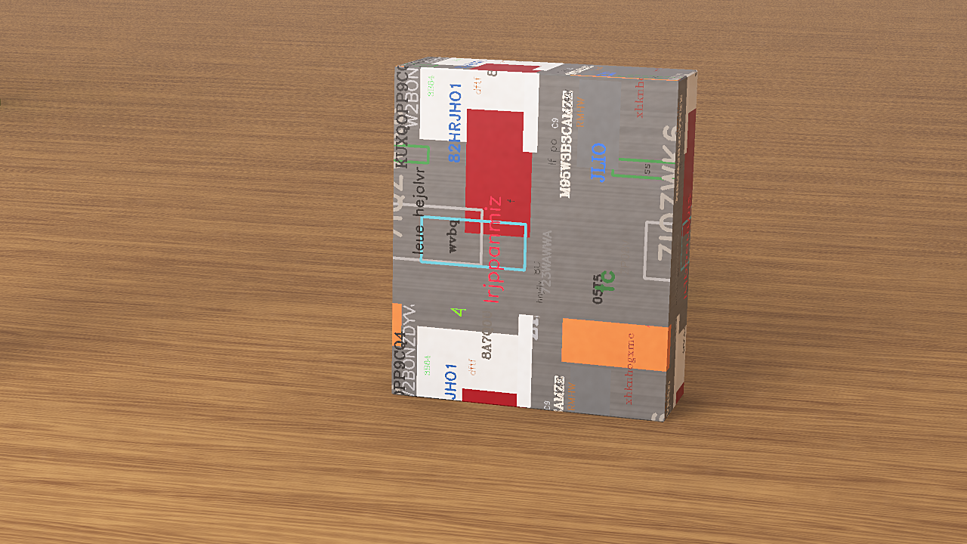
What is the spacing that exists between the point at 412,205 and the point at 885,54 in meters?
2.33

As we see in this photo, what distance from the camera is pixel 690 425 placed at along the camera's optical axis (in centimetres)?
104.2

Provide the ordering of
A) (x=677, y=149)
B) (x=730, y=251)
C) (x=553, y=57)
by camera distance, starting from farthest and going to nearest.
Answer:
(x=553, y=57) > (x=730, y=251) > (x=677, y=149)

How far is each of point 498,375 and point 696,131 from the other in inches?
47.59

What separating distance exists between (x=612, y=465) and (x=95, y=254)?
2.073ft

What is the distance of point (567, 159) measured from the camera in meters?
1.03

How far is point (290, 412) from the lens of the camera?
105.1cm

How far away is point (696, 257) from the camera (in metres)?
1.50

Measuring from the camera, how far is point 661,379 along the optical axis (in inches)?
40.94

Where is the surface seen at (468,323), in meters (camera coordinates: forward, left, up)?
(1.066, 0.009, -0.030)

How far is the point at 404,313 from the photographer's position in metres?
1.08

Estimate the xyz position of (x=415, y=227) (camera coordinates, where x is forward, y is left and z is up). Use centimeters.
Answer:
(106.4, 4.0, 2.6)

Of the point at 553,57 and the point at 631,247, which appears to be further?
the point at 553,57

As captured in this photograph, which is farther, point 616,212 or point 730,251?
point 730,251

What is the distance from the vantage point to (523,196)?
3.416ft

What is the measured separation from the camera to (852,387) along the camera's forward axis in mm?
1124

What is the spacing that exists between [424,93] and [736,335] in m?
0.32
